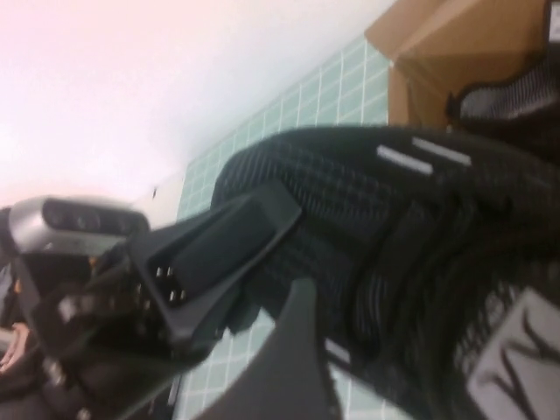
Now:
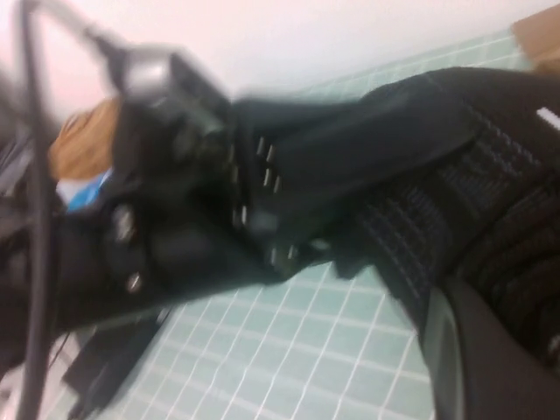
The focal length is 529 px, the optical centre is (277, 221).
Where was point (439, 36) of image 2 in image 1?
[324, 49]
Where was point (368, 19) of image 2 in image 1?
[258, 57]
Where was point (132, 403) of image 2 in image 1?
out of view
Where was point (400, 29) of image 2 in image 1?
[288, 55]
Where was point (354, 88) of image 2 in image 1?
[272, 118]
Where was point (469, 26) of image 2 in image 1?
[345, 33]
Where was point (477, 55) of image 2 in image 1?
[362, 54]
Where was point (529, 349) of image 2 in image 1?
on the gripper
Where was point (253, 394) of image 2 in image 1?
out of view
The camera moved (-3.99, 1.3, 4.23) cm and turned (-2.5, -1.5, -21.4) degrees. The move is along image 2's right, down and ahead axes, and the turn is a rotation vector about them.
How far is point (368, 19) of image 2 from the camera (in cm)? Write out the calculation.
Match in image 1: (258, 57)
Lens distortion: small
Corrected for the turn = (258, 57) rotated by (2.5, 1.5, 21.4) degrees = (338, 39)
Shift in x = 338 - 368 = -30 px
Pixels from centre = 338 - 277 = 61 px
Depth = (focal length * move right - pixels from centre * move ahead) / shift = (529 * (-3.99) - 61 * 4.23) / (-30) = (-2110.71 - 258.03) / (-30) = -2368.74 / (-30) = 79.0 cm
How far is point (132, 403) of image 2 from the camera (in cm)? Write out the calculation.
Match in image 1: out of view, so can't triangulate
Depth: about 76.7 cm
